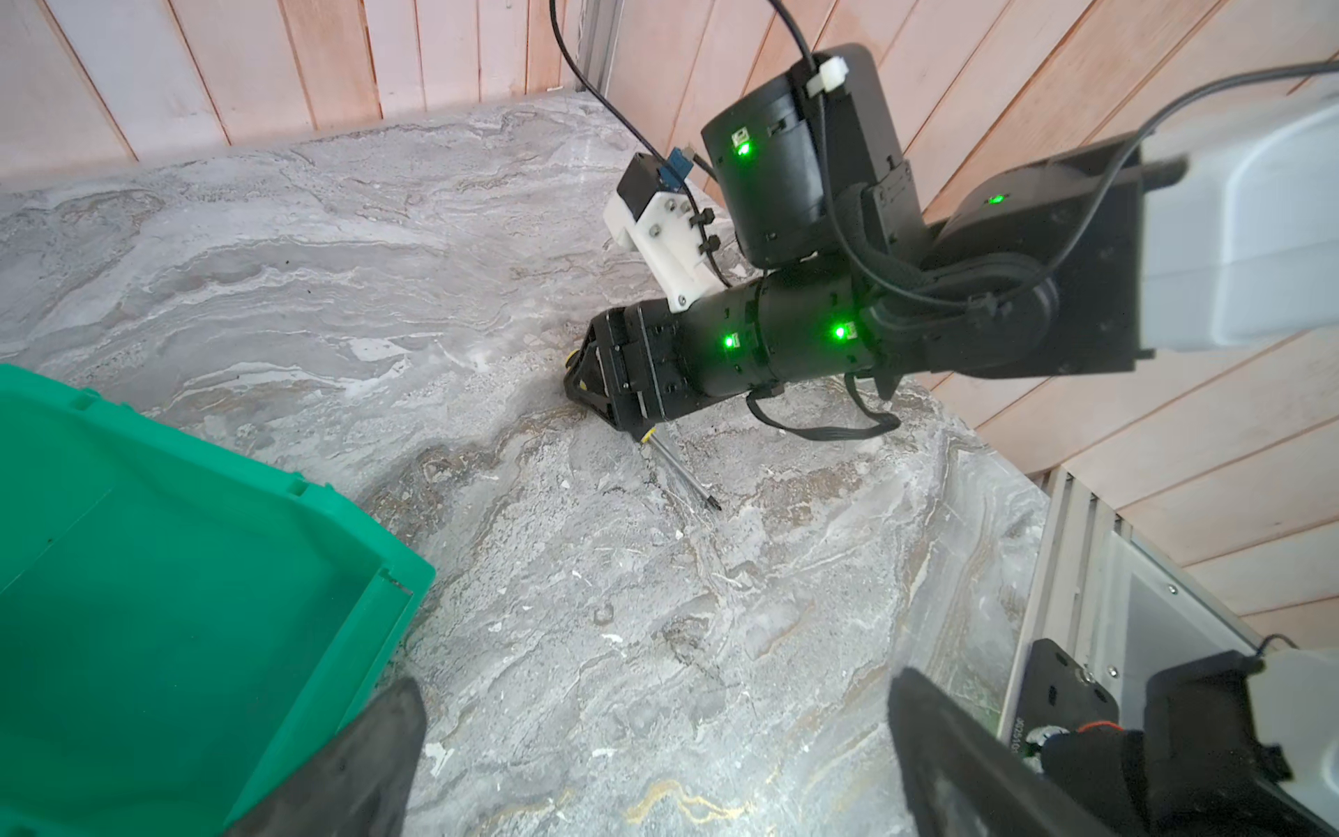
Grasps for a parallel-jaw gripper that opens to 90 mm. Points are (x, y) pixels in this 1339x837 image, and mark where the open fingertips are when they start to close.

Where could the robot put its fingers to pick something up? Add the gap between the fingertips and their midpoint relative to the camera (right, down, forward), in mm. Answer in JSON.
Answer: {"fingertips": [[853, 413], [875, 453]], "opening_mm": 41, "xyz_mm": [188, 4, 431]}

